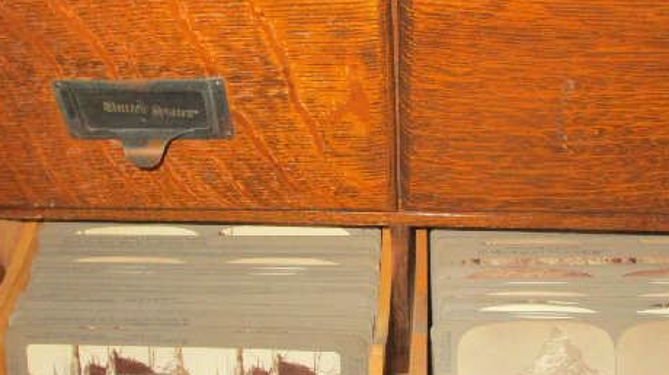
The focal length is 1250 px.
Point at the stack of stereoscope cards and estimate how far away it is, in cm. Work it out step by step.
Position in the image: (195, 313)
Opposite edges: (12, 319), (375, 307)
Size in pixels = √((375 − 12)² + (319 − 307)²) = 363 px
True size ≈ 18.5 cm
Depth = focal length × true size ÷ size in pixels = 1250 × 18.5 ÷ 363 = 63.7 cm
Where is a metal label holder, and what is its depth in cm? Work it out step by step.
Position in the image: (144, 114)
Opposite edges: (60, 108), (229, 115)
Size in pixels = √((229 − 60)² + (115 − 108)²) = 169 px
True size ≈ 7.4 cm
Depth = focal length × true size ÷ size in pixels = 1250 × 7.4 ÷ 169 = 54.7 cm
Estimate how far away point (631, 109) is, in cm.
54.3
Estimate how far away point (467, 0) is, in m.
0.515
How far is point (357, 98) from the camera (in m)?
0.545
